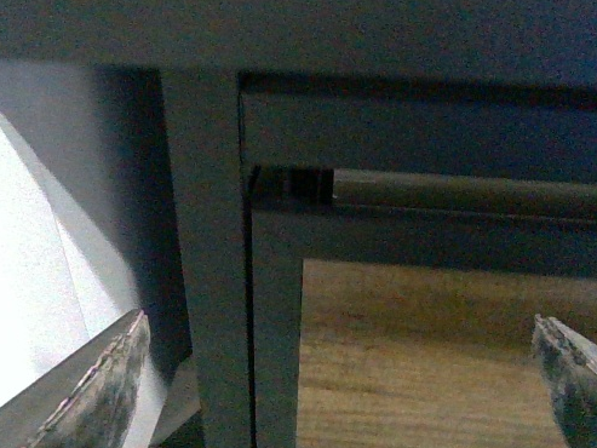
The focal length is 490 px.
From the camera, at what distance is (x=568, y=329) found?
3.63 inches

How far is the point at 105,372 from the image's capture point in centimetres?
8.1

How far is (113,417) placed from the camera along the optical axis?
85 mm

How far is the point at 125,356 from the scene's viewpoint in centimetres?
8.8

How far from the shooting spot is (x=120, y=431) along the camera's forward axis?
89mm
